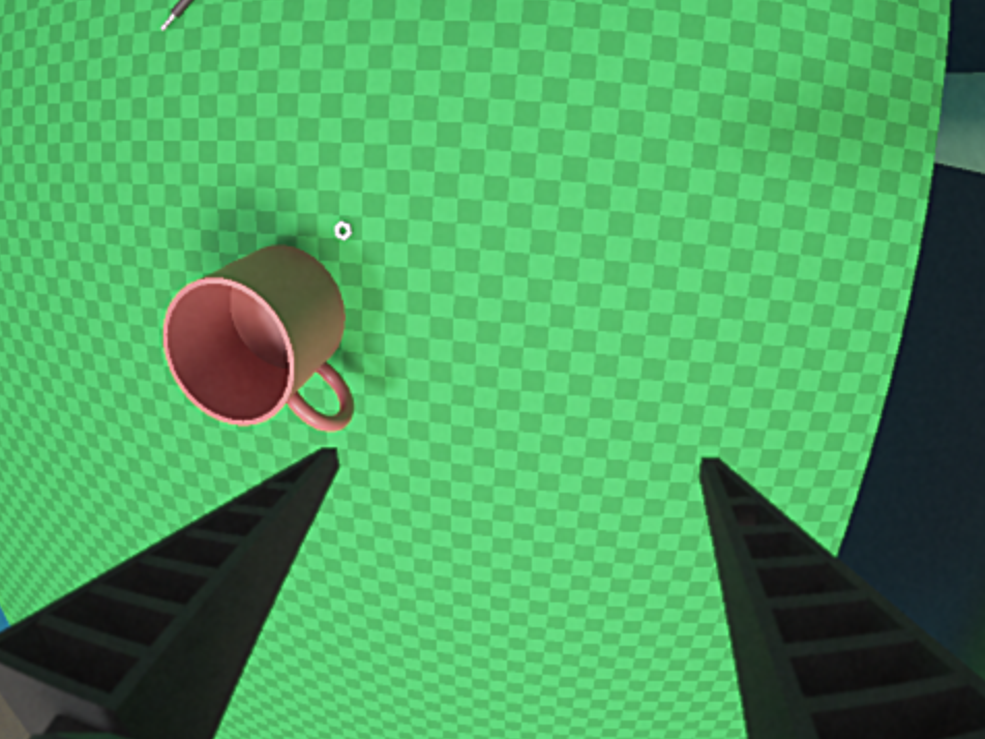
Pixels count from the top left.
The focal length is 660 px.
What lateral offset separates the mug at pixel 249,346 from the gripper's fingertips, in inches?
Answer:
Left 8.7 inches
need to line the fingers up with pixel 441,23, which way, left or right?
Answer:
Left
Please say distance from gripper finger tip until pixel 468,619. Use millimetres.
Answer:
440 millimetres
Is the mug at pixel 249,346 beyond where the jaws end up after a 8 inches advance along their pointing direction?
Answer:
Yes
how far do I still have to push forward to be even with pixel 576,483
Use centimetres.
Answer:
28.1 centimetres
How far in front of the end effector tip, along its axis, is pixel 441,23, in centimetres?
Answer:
28.5 centimetres
